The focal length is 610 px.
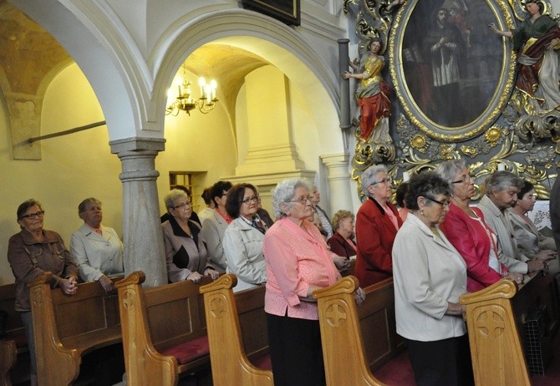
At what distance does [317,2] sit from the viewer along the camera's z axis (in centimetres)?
819

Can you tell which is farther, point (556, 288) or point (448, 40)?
point (448, 40)

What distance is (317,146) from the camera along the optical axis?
882cm

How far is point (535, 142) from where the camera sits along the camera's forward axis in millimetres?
7137

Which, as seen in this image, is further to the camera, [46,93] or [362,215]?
[46,93]

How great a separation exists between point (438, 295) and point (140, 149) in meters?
3.28

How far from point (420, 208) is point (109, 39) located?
3319 millimetres

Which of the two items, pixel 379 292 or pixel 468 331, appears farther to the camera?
pixel 379 292

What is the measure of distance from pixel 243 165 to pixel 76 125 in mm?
2530

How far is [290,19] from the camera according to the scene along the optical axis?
7.47 meters

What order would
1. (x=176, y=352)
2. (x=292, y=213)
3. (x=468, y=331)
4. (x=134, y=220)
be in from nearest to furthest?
(x=468, y=331) → (x=292, y=213) → (x=176, y=352) → (x=134, y=220)

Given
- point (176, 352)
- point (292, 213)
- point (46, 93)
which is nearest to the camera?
point (292, 213)

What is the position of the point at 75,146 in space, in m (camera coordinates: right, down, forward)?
(-2.57, -0.58, 7.71)

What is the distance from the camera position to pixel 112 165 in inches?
321

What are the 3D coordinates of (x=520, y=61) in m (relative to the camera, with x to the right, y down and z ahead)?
(2.76, -1.51, 7.05)

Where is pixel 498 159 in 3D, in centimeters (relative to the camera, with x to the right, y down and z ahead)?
(263, -40, 738)

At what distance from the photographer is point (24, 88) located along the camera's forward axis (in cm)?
710

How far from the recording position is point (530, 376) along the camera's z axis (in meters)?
3.07

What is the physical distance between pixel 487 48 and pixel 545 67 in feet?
2.84

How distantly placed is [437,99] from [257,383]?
17.1 feet

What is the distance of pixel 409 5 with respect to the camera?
8000 mm

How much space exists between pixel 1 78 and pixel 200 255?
131 inches

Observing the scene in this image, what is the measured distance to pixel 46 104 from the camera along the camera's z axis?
7426 millimetres
